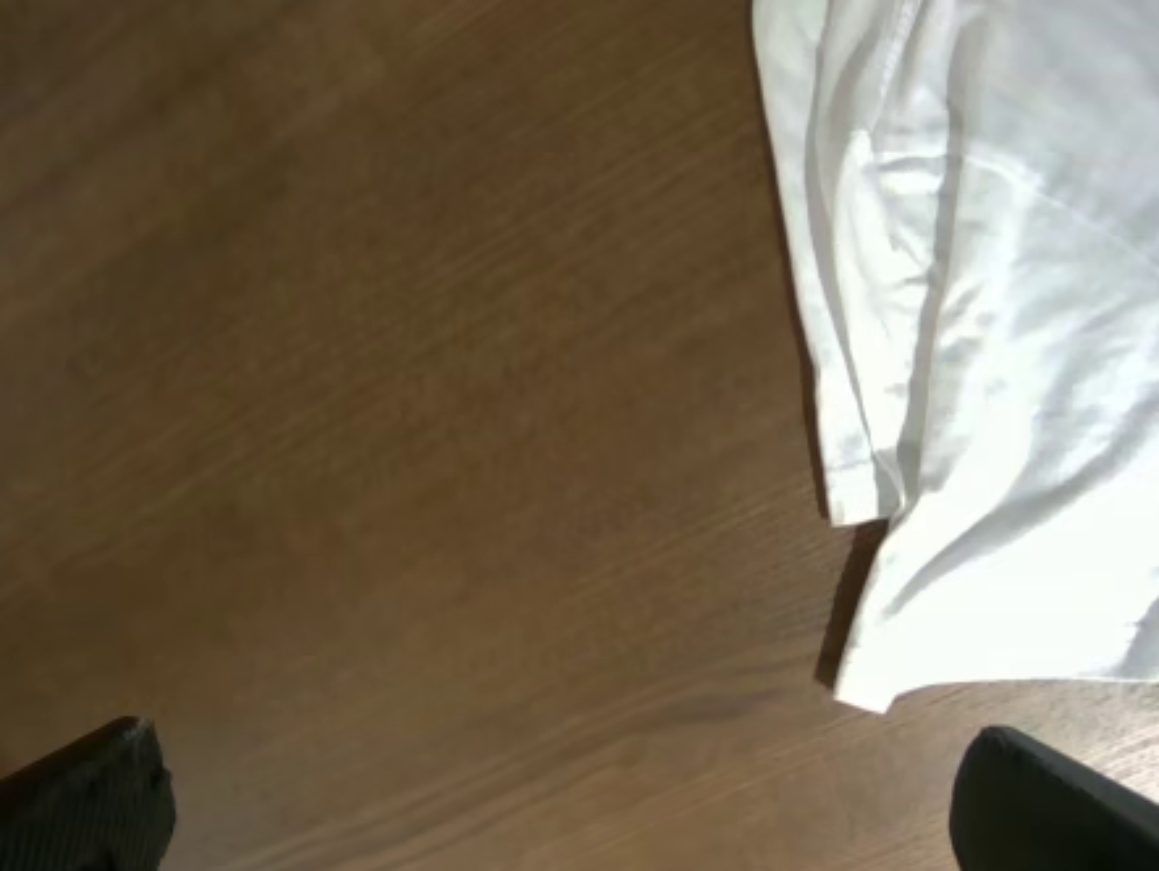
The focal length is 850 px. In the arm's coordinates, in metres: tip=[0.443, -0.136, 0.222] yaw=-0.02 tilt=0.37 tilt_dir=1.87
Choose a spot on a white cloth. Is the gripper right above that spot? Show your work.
White cloth: pixel (1089, 163)
Spot straight below the gripper: (636, 497)
Gap right in the image: about 0.151 m
Gap up in the image: about 0.117 m
Image right, in the arm's axes = (cos(yaw), sin(yaw)) = (cos(-0.02), sin(-0.02)) = (1.000, -0.020)
Image up, in the arm's axes = (-sin(yaw), cos(yaw)) = (0.020, 1.000)
Move = gap right * image right + gap up * image up = 0.151 * (1.000, -0.020) + 0.117 * (0.020, 1.000) = (0.153, 0.114) m
Target = tip + move = (0.443, -0.136) + (0.153, 0.114) = (0.596, -0.022) m
Length of the move = sqrt(0.153^2 + 0.114^2) = 0.191 m
Lined up (within 0.02 m)? 0.191 >= 0.02, so no
